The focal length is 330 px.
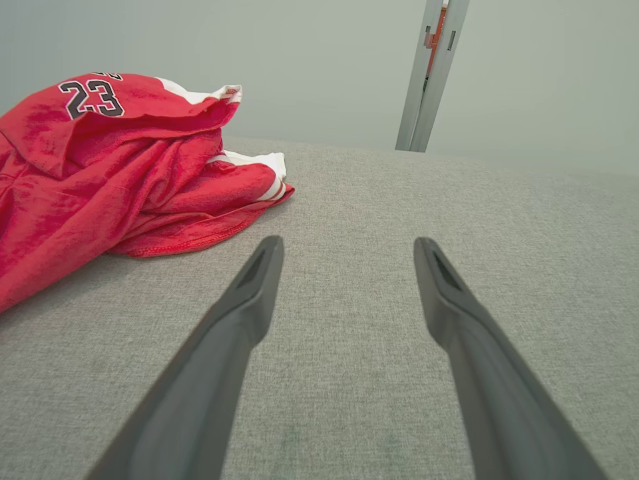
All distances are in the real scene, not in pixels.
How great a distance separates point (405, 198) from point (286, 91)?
0.47 meters

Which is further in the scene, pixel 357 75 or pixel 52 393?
pixel 357 75

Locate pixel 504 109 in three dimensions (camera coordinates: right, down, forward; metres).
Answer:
(0.416, -0.296, 0.695)

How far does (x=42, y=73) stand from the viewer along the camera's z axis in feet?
2.17

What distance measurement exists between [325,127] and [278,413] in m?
0.66

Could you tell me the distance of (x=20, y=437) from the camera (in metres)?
0.16

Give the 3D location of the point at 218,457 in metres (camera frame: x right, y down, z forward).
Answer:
(-0.020, 0.043, 0.065)

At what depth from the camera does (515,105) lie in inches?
27.12

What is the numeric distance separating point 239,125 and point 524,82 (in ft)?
2.06

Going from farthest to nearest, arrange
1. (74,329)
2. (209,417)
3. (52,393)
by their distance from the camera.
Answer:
(74,329) > (52,393) > (209,417)

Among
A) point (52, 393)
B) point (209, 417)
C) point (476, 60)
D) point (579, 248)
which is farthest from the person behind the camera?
point (476, 60)

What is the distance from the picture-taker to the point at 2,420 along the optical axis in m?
0.16

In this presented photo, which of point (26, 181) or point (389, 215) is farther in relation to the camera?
point (389, 215)

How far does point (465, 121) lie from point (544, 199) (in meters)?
0.43

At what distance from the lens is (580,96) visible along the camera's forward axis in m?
0.67

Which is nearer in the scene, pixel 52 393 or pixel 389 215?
pixel 52 393

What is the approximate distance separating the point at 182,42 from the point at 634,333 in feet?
2.57

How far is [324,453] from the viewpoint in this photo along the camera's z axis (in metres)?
0.16

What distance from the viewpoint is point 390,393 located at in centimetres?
18.0

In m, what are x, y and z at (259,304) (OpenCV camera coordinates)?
(-0.015, 0.016, 0.084)

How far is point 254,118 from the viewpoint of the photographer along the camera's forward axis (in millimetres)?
716

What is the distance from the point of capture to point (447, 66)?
0.64 meters

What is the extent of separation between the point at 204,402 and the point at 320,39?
2.287 feet
